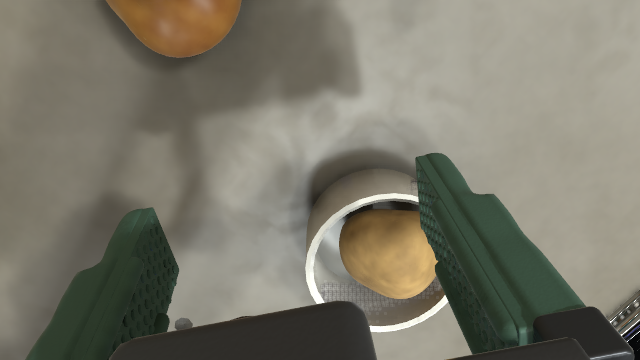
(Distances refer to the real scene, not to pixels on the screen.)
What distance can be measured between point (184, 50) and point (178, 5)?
0.020m

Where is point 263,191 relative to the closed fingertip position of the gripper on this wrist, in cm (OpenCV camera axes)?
(-2.3, -0.6, 10.4)

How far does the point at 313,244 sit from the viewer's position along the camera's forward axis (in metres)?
0.227

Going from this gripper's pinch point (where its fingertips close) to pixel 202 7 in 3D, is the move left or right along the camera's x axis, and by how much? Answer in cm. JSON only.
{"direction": "left", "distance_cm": 3.7}

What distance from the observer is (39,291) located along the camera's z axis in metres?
0.277

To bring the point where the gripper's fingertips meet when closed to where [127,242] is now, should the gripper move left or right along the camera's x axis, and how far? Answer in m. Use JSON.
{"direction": "left", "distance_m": 0.047}

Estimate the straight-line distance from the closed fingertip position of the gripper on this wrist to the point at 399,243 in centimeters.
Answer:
6.4

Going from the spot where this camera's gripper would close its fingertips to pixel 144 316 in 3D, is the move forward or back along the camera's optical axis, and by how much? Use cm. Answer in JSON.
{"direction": "back", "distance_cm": 2.8}

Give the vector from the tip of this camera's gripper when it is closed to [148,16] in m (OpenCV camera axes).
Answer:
(-0.058, -0.077, 0.022)

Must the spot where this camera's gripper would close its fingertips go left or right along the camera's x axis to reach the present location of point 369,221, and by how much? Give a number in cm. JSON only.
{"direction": "right", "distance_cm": 3.3}

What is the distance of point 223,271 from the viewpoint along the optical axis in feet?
0.917

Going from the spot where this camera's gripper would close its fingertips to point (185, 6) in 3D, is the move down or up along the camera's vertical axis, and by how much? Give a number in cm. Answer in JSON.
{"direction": "up", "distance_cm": 8.0}

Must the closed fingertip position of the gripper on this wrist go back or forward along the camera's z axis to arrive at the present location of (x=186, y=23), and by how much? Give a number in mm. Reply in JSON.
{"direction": "forward", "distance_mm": 25}

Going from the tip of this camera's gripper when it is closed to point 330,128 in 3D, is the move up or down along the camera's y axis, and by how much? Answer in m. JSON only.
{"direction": "up", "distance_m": 0.040}

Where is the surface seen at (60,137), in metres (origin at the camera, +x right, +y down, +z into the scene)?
(-0.138, -0.023, 0.242)

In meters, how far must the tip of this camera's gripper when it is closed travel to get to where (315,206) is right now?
0.101

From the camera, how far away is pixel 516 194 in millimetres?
272

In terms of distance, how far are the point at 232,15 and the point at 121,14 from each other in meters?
0.045

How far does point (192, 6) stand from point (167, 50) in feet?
0.075

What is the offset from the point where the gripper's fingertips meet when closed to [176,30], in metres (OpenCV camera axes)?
(-0.048, -0.072, 0.026)
